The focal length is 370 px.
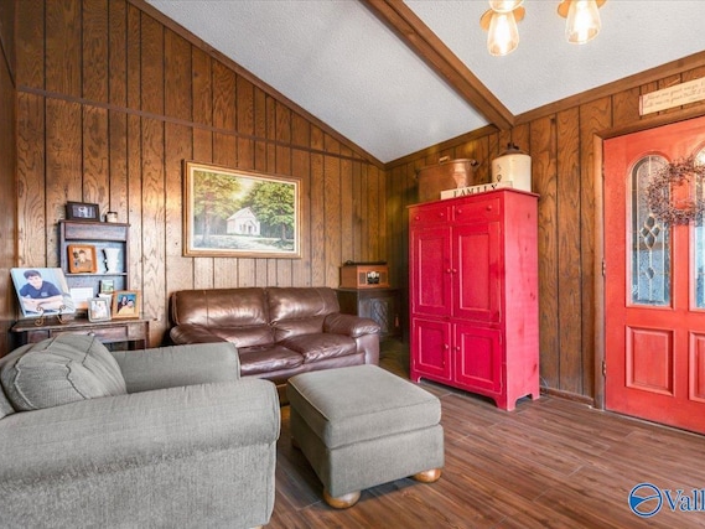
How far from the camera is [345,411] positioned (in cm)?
174

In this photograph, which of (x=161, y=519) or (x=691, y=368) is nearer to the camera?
(x=161, y=519)

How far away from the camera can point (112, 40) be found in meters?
3.23

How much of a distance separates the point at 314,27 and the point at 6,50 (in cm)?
209

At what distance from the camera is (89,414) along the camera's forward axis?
1216 mm

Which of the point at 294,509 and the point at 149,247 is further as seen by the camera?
the point at 149,247

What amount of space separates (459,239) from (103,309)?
2.86 meters

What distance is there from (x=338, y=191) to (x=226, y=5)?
210cm

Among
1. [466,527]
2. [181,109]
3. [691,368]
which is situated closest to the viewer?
[466,527]

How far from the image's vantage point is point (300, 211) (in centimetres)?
421

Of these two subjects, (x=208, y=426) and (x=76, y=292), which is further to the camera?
(x=76, y=292)

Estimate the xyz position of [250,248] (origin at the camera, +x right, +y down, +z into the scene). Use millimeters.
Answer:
(-1045, -166, 3880)

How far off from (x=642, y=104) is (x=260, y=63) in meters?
3.26

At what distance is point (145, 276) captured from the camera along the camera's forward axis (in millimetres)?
3368

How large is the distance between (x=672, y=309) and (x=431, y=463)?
80.0 inches

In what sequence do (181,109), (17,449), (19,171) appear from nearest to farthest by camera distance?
1. (17,449)
2. (19,171)
3. (181,109)

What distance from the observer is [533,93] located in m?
3.05

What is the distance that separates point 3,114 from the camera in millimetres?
2285

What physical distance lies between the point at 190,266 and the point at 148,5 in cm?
235

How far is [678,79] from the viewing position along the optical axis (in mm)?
2443

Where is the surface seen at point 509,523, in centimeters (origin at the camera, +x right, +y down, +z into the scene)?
(68, 111, 159)

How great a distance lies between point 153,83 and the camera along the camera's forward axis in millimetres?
3412

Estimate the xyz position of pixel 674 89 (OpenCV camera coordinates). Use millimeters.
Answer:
(2155, -1168, 2453)
